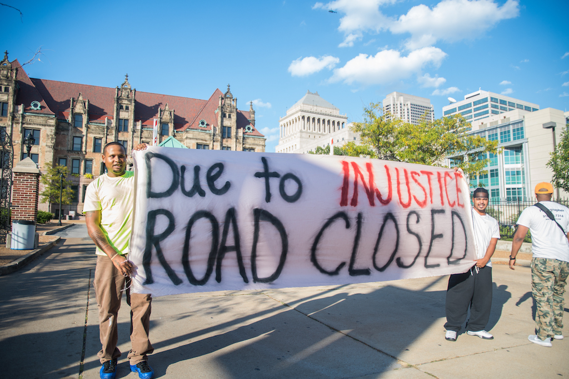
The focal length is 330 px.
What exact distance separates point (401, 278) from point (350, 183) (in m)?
1.28

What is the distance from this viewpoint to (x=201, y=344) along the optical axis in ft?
12.2

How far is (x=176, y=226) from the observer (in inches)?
121

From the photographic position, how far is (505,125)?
64375mm

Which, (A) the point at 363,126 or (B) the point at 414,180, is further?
(A) the point at 363,126

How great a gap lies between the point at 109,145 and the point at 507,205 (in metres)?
17.5

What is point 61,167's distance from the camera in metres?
35.2

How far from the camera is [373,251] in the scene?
3.89 metres

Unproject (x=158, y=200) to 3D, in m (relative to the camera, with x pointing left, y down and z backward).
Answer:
(1.16, 0.10, -3.03)

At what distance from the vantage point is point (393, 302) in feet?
18.9

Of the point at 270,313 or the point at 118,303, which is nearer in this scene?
the point at 118,303

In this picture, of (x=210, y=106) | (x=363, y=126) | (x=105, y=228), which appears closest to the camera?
(x=105, y=228)

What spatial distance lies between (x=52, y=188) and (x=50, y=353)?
37399 mm

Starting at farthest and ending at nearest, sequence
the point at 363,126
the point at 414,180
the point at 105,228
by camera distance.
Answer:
the point at 363,126, the point at 414,180, the point at 105,228

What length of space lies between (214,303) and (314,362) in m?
2.55

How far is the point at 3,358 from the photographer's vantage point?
3168mm

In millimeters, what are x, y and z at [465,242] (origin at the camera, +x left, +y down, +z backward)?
(-2371, 692, -4344)

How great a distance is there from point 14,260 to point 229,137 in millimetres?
42315

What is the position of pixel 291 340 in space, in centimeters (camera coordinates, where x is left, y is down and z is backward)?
(-8, 180, -395)

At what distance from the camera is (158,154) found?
316cm

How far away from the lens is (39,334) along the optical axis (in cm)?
381

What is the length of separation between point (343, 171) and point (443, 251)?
170 centimetres

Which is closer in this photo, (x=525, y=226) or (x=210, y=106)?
(x=525, y=226)
